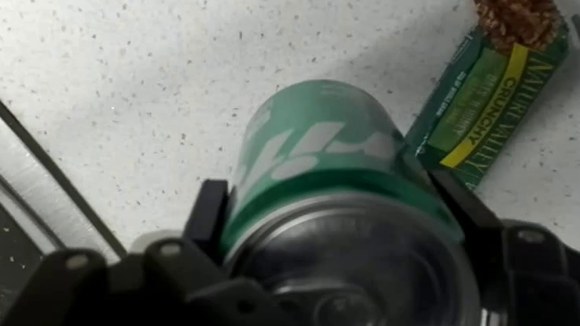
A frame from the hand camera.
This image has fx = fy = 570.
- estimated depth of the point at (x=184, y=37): 288 mm
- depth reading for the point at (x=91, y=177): 319 mm
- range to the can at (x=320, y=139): 149 mm
